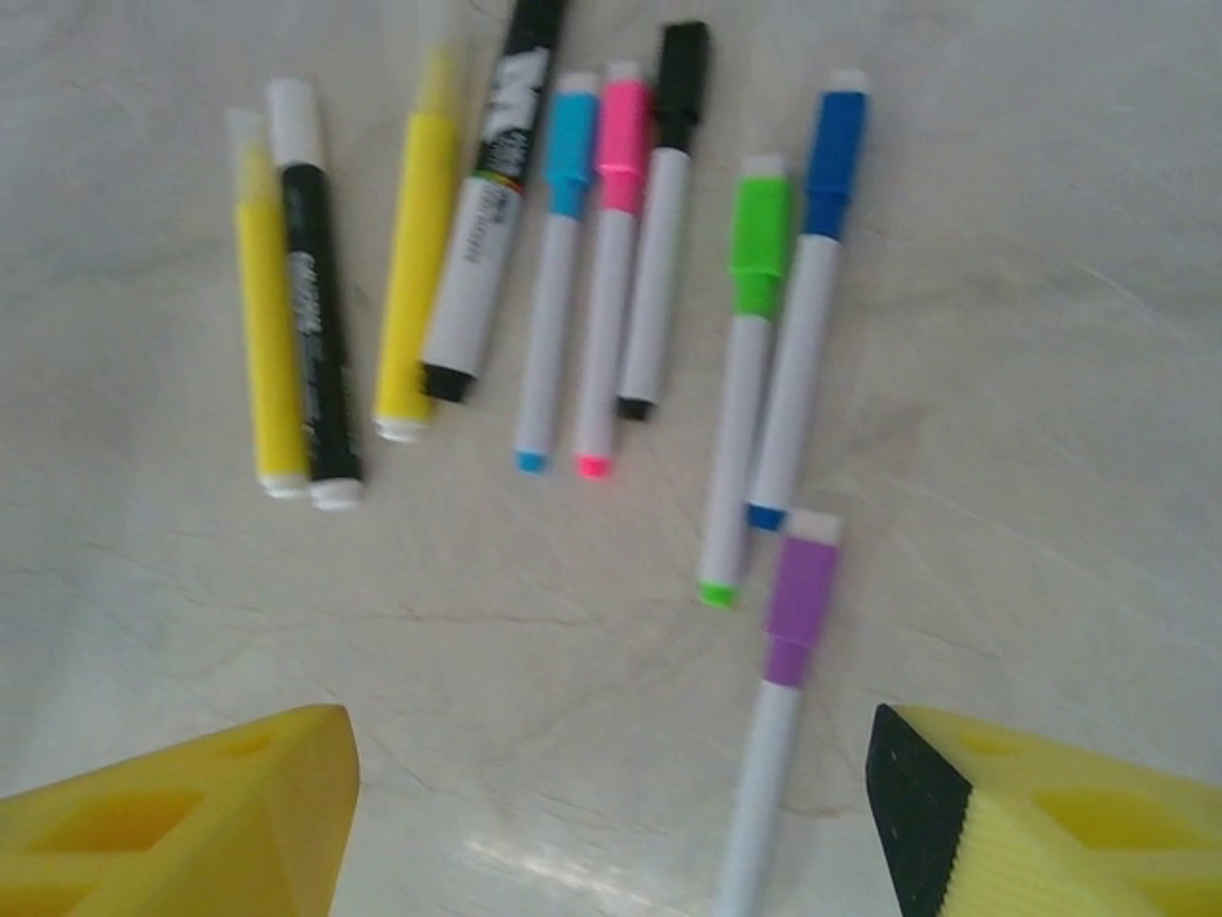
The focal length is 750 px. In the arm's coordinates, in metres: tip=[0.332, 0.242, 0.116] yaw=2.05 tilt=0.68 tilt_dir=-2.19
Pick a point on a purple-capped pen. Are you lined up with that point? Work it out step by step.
Purple-capped pen: at (785, 746)
Going straight down, the gripper lands at: (757, 651)
Gap right in the image ≈ 0.006 m
Gap up in the image ≈ -0.021 m
Image right, in the arm's axes = (cos(yaw), sin(yaw)) = (cos(2.05), sin(2.05)) = (-0.461, 0.887)
Image up, in the arm's axes = (-sin(yaw), cos(yaw)) = (-0.887, -0.461)
Move = gap right × image right + gap up × image up = 0.006 × (-0.461, 0.887) + (-0.021) × (-0.887, -0.461) = (0.016, 0.015) m
Goal = tip + move = (0.332, 0.242) + (0.016, 0.015) = (0.348, 0.257) m
Distance to move = √(0.016² + 0.015²) = 0.022 m
Lined up (within 0.02 m)? 0.022 ≥ 0.02, so no
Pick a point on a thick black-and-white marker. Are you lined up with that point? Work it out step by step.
Thick black-and-white marker: at (493, 211)
Going straight down, the gripper lands at: (757, 651)
Gap right in the image ≈ -0.067 m
Gap up in the image ≈ 0.123 m
Image right, in the arm's axes = (cos(yaw), sin(yaw)) = (cos(2.05), sin(2.05)) = (-0.461, 0.887)
Image up, in the arm's axes = (-sin(yaw), cos(yaw)) = (-0.887, -0.461)
Move = gap right × image right + gap up × image up = -0.067 × (-0.461, 0.887) + 0.123 × (-0.887, -0.461) = (-0.078, -0.116) m
Goal = tip + move = (0.332, 0.242) + (-0.078, -0.116) = (0.254, 0.126) m
Distance to move = √((-0.078)² + (-0.116)²) = 0.140 m
Lined up (within 0.02 m)? 0.140 ≥ 0.02, so no
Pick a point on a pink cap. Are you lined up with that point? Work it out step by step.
Pink cap: at (627, 136)
Going straight down, the gripper lands at: (757, 651)
Gap right in the image ≈ -0.026 m
Gap up in the image ≈ 0.136 m
Image right, in the arm's axes = (cos(yaw), sin(yaw)) = (cos(2.05), sin(2.05)) = (-0.461, 0.887)
Image up, in the arm's axes = (-sin(yaw), cos(yaw)) = (-0.887, -0.461)
Move = gap right × image right + gap up × image up = -0.026 × (-0.461, 0.887) + 0.136 × (-0.887, -0.461) = (-0.109, -0.086) m
Goal = tip + move = (0.332, 0.242) + (-0.109, -0.086) = (0.223, 0.156) m
Distance to move = √((-0.109)² + (-0.086)²) = 0.139 m
Lined up (within 0.02 m)? 0.139 ≥ 0.02, so no
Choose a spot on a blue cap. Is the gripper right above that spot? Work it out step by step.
Blue cap: at (835, 163)
Going straight down, the gripper lands at: (757, 651)
Gap right in the image ≈ 0.026 m
Gap up in the image ≈ 0.117 m
Image right, in the arm's axes = (cos(yaw), sin(yaw)) = (cos(2.05), sin(2.05)) = (-0.461, 0.887)
Image up, in the arm's axes = (-sin(yaw), cos(yaw)) = (-0.887, -0.461)
Move = gap right × image right + gap up × image up = 0.026 × (-0.461, 0.887) + 0.117 × (-0.887, -0.461) = (-0.116, -0.031) m
Goal = tip + move = (0.332, 0.242) + (-0.116, -0.031) = (0.216, 0.211) m
Distance to move = √((-0.116)² + (-0.031)²) = 0.120 m
Lined up (within 0.02 m)? 0.120 ≥ 0.02, so no
